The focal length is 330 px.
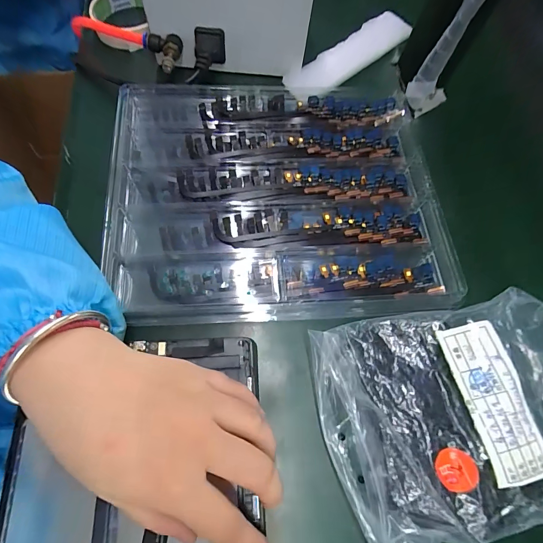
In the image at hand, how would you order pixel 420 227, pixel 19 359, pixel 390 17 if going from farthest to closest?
pixel 390 17 → pixel 420 227 → pixel 19 359

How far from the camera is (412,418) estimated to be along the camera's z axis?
222 mm

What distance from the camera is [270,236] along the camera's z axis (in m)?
0.26

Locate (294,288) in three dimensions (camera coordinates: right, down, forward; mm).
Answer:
(16, 14, 253)

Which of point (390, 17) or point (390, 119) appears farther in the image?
point (390, 17)

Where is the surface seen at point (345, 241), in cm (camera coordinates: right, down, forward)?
(5.7, -2.3, 27.0)

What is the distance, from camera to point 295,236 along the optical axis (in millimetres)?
263

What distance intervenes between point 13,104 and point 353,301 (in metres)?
0.76

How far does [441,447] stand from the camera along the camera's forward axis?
0.713ft

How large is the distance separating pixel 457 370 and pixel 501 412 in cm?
3.3

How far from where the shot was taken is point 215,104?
1.016 feet

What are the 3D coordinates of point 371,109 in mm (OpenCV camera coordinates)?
(93, -154, 326)

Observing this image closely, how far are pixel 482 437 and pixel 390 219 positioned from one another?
0.16 m

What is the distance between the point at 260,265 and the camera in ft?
0.84

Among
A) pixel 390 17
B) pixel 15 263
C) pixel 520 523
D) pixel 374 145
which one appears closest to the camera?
pixel 15 263

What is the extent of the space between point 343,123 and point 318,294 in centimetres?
17.1

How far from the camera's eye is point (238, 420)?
0.17 meters

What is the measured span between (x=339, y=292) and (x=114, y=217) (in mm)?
188

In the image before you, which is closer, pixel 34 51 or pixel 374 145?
pixel 374 145

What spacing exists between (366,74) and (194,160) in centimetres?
21.7

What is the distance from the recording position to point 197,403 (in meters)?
0.17

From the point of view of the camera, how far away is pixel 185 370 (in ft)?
0.59

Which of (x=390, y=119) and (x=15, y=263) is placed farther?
(x=390, y=119)
